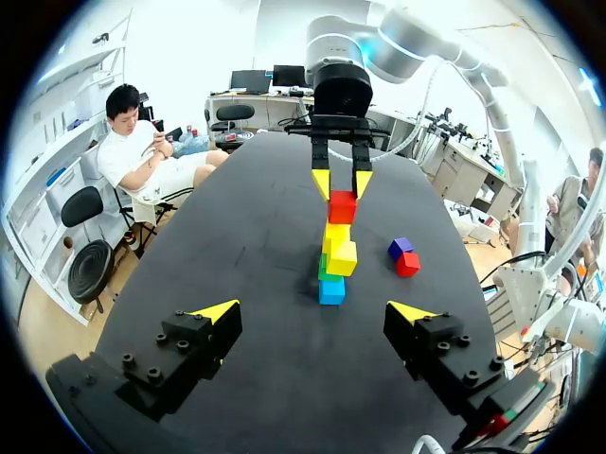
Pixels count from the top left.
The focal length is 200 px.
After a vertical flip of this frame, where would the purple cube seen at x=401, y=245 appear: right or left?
Right.

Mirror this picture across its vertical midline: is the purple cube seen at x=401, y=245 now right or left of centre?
Left.

